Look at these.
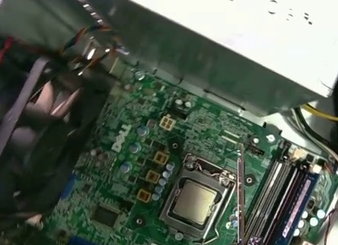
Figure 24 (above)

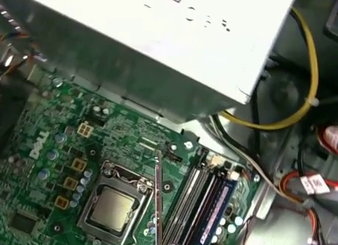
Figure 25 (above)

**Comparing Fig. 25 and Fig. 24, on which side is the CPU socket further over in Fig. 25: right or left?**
left

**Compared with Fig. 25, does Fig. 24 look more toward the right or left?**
left

